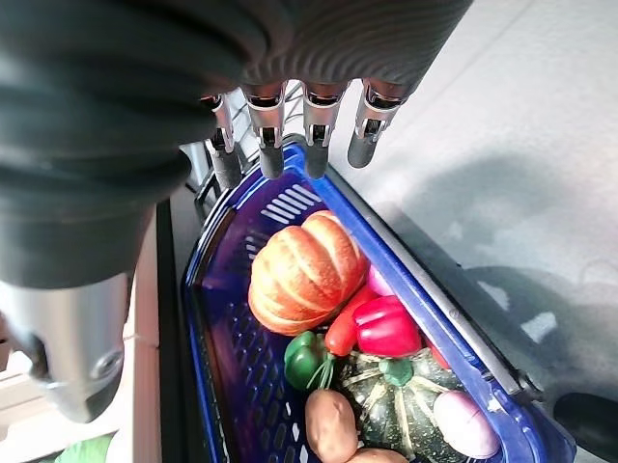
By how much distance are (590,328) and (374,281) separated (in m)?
0.35

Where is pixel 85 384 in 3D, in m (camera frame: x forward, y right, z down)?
(0.069, -0.047, 0.031)

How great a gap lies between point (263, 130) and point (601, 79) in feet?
2.42

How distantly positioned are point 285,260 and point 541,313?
43.6cm

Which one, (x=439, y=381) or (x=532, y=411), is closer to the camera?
(x=532, y=411)

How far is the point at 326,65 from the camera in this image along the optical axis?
0.261 ft

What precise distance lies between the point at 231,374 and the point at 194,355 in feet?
0.19

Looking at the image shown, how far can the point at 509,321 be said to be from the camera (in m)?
0.53

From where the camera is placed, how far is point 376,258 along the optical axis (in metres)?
0.30

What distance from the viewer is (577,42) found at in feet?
1.90

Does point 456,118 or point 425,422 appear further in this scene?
point 456,118

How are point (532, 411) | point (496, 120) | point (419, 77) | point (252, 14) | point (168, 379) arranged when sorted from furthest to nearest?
point (496, 120) → point (168, 379) → point (532, 411) → point (419, 77) → point (252, 14)

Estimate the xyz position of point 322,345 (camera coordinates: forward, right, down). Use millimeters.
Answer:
(468, 44, 153)

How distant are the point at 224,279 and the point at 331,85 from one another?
46.9cm

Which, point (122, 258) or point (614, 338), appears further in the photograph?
point (614, 338)

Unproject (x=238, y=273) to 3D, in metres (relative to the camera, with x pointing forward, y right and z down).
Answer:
(0.559, -0.101, 0.050)

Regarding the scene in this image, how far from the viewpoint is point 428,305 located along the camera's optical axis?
0.26m

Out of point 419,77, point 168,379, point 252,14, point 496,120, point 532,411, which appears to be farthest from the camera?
point 496,120

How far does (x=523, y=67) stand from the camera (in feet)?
2.08

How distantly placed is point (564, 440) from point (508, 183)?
1.693ft

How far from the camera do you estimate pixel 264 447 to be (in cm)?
39.2

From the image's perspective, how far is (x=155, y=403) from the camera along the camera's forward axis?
0.36m

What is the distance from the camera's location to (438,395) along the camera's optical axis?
1.312 ft
